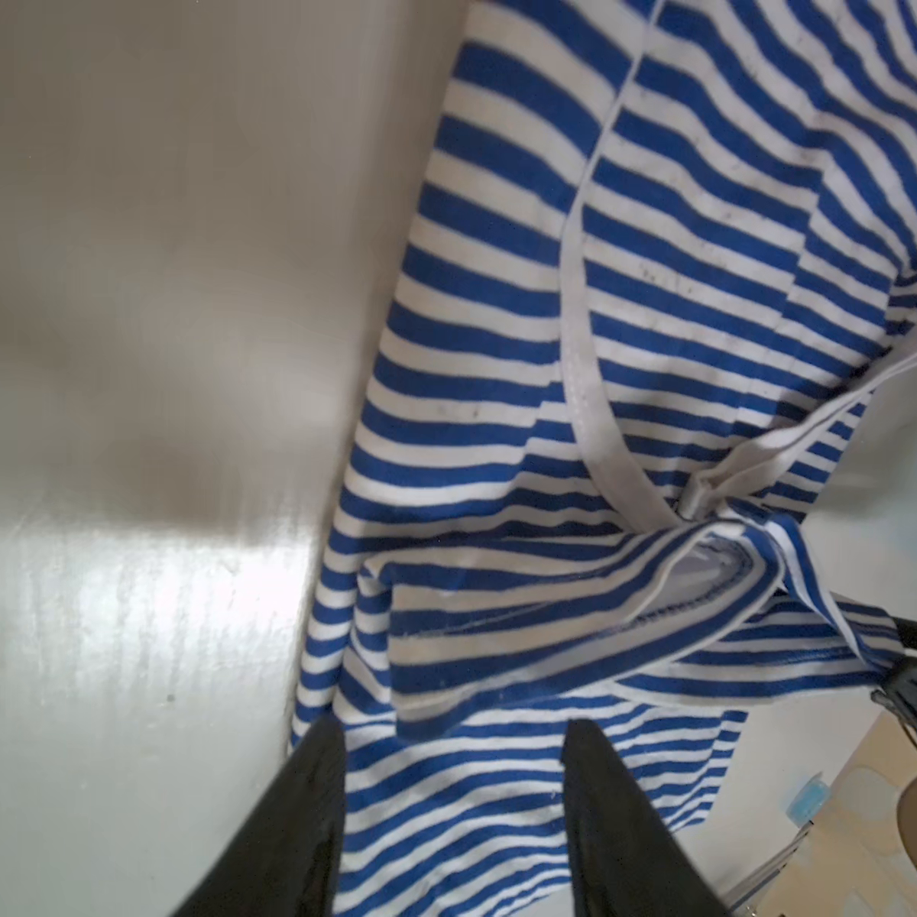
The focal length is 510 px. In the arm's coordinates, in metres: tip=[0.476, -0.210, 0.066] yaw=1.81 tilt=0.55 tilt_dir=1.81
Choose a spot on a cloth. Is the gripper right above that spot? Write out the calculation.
Cloth: at (730, 196)
Where the gripper would land: (385, 633)
Gap right in the picture ~ 0.098 m
Gap up in the picture ~ 0.083 m
Picture right, in the arm's axes = (cos(yaw), sin(yaw)) = (cos(1.81), sin(1.81)) = (-0.237, 0.972)
Picture up, in the arm's axes = (-sin(yaw), cos(yaw)) = (-0.972, -0.237)
Move = gap right * picture right + gap up * picture up = 0.098 * (-0.237, 0.972) + 0.083 * (-0.972, -0.237) = (-0.104, 0.076) m
Target = tip + move = (0.476, -0.210) + (-0.104, 0.076) = (0.372, -0.134) m
Distance to move = sqrt((-0.104)**2 + 0.076**2) = 0.129 m
Lined up (within 0.02 m)? 0.129 >= 0.02, so no
